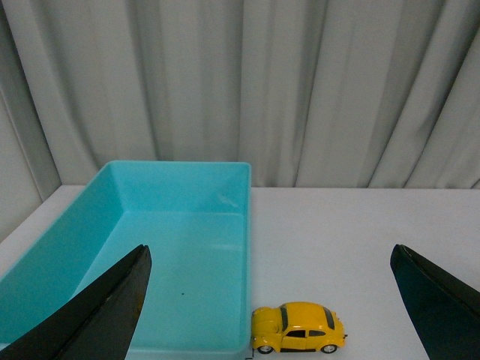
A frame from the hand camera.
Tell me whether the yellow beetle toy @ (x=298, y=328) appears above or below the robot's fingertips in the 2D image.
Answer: below
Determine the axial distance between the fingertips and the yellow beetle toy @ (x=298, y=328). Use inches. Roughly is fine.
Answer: about 5 in
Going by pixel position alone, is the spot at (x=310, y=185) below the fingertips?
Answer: no
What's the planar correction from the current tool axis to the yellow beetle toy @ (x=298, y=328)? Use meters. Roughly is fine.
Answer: right 0.05 m / down 0.22 m
